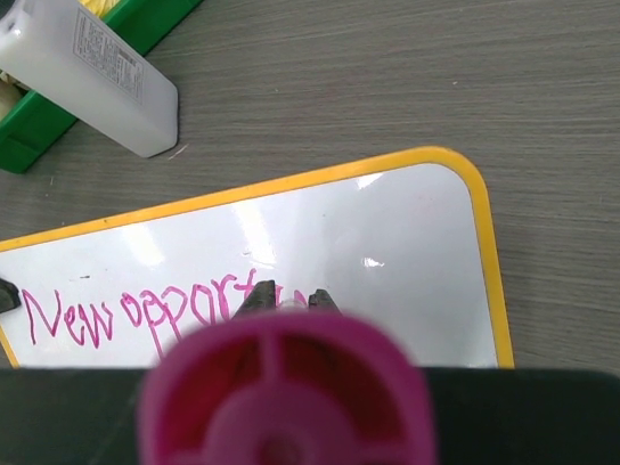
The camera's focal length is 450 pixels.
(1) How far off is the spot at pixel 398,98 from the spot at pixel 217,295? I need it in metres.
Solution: About 0.218 m.
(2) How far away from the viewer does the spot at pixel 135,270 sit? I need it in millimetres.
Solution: Its depth is about 222 mm.
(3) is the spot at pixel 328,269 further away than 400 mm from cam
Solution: no
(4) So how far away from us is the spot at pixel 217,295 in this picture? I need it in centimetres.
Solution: It's roughly 20.8 cm from the lens.
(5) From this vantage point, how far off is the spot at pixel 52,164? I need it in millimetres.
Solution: It's about 510 mm away.
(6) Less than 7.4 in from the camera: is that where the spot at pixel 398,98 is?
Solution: no
